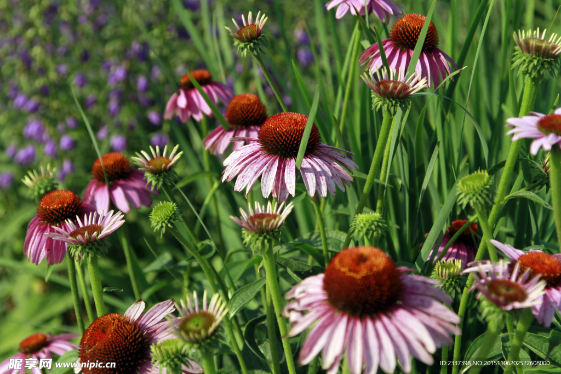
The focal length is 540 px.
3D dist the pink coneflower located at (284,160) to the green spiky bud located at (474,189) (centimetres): 12.3
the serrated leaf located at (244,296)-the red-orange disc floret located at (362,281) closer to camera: red-orange disc floret
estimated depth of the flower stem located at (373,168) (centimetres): 34.0
